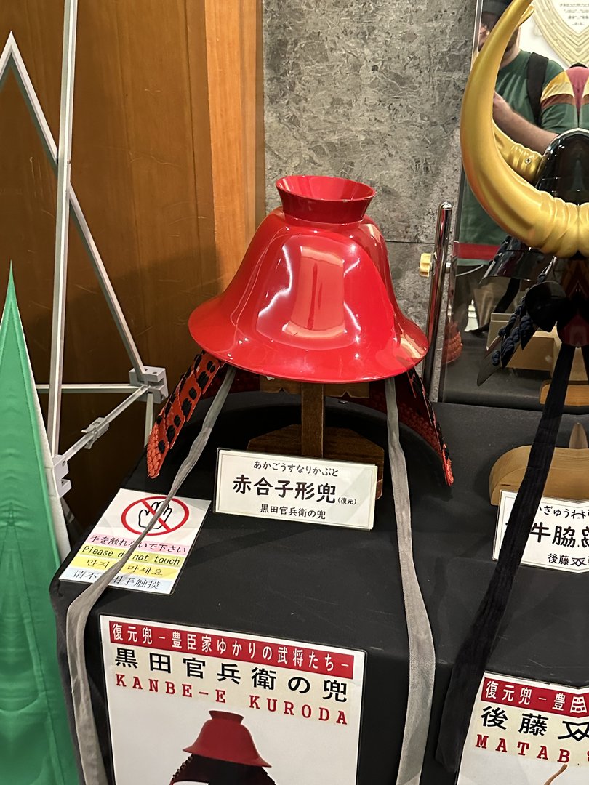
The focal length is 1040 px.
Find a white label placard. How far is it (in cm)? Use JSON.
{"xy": [295, 488], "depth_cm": 136.1}
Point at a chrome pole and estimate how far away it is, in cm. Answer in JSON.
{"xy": [435, 288], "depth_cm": 155.2}
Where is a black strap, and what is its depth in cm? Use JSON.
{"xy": [502, 573], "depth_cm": 123.7}
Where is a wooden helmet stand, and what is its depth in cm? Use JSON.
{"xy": [316, 429], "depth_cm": 142.0}
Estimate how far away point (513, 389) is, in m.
1.716
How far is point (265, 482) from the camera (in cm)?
136.3
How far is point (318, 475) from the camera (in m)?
1.344
